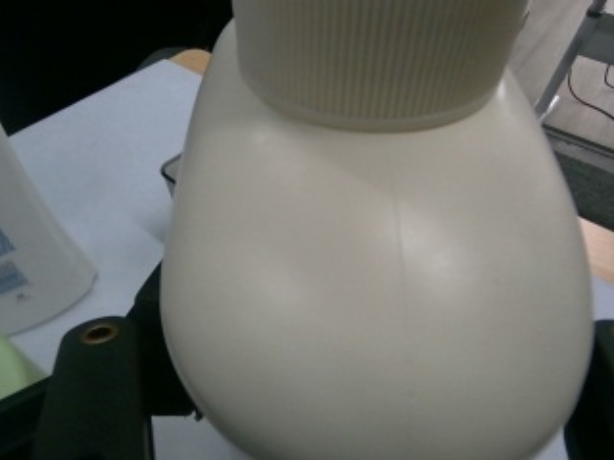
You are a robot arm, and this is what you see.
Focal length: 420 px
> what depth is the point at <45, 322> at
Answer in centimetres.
approx. 33.1 centimetres
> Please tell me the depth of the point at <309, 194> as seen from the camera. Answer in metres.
approx. 0.065 metres
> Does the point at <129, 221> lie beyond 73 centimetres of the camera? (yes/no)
no
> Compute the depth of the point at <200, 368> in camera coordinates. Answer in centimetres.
approx. 6.4 centimetres
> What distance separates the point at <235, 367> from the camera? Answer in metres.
approx. 0.060 metres
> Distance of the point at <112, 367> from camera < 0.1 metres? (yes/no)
yes
